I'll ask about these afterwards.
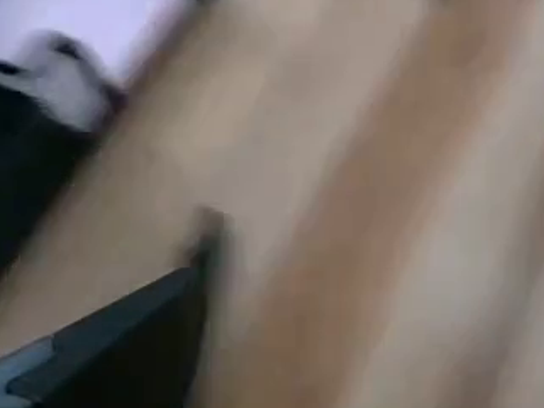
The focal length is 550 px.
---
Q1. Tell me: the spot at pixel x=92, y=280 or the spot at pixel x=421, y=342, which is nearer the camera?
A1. The spot at pixel x=421, y=342.

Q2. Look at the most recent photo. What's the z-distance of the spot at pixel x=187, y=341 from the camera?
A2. 0.098m.

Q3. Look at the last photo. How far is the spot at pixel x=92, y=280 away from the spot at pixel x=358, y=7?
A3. 0.161m.

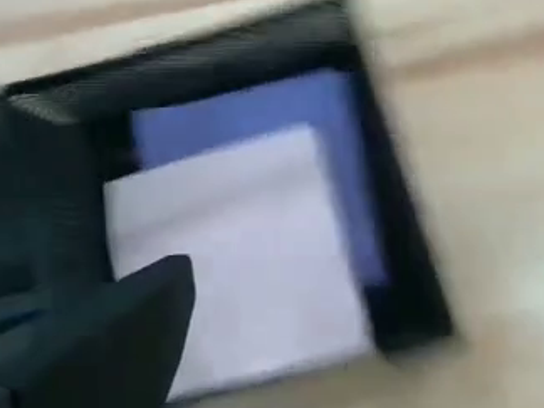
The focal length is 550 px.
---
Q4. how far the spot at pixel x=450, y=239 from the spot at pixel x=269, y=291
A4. 0.068m.

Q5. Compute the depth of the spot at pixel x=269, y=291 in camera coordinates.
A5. 0.185m.

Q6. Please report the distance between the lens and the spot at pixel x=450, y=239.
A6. 0.192m.

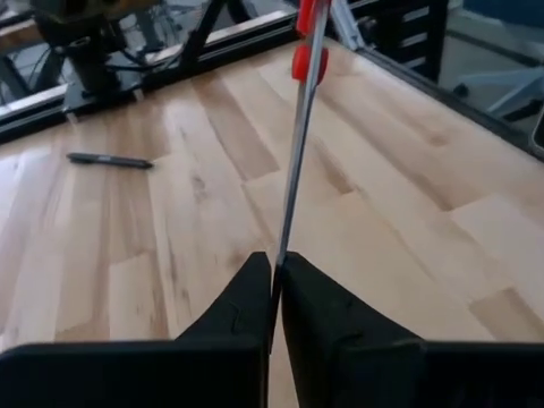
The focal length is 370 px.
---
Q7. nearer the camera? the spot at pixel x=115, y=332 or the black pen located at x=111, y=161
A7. The spot at pixel x=115, y=332.

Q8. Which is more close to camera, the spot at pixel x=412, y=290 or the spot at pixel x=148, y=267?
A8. The spot at pixel x=412, y=290.

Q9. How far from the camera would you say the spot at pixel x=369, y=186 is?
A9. 0.326m.

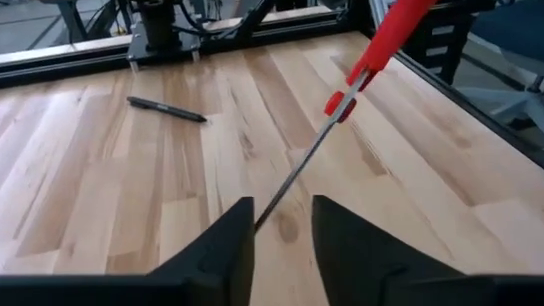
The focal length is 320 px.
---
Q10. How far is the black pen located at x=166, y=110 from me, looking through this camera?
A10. 0.438m.

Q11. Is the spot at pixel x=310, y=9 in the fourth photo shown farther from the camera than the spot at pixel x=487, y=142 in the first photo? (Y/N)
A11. Y.

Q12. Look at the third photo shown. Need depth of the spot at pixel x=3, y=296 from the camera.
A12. 0.309m.

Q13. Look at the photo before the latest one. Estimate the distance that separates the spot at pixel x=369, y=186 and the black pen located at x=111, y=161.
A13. 0.300m.

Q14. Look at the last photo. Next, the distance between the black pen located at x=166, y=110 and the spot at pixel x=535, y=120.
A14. 1.766m.

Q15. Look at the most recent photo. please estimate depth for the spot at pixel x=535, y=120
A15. 1.548m.

